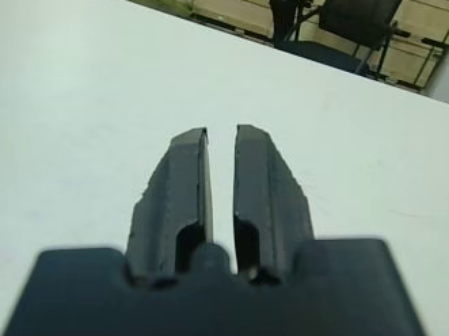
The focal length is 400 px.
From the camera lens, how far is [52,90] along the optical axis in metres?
0.32

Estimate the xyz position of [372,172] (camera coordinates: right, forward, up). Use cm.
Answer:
(12.3, 33.5, -0.4)

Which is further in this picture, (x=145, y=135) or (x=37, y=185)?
(x=145, y=135)

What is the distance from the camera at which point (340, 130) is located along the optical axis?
1.303 ft

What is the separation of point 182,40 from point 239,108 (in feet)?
0.69

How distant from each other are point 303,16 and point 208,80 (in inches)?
84.19

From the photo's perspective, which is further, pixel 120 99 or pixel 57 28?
pixel 57 28

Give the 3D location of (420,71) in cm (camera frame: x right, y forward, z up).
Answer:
(124.4, 254.9, 61.9)

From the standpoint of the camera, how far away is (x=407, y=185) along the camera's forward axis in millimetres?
330

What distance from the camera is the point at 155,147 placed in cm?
28.5

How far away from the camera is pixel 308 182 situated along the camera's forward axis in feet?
0.97

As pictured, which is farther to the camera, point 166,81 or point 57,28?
point 57,28

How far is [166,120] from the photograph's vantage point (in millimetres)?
325

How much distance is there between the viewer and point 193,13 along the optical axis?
2.76m

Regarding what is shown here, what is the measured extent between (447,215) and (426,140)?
16.0 centimetres

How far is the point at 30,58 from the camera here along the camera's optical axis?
363 millimetres

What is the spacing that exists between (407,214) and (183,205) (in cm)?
25.4

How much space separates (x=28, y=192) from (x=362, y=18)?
2.38 meters

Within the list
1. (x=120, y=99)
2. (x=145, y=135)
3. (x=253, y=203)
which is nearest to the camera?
(x=253, y=203)

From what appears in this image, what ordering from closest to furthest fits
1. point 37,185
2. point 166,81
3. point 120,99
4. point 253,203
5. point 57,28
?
point 253,203 → point 37,185 → point 120,99 → point 166,81 → point 57,28

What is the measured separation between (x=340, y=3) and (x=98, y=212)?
8.018 feet

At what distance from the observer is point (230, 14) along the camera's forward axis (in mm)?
2699

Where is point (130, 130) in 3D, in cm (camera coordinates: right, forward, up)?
(-6.9, 29.5, 2.8)
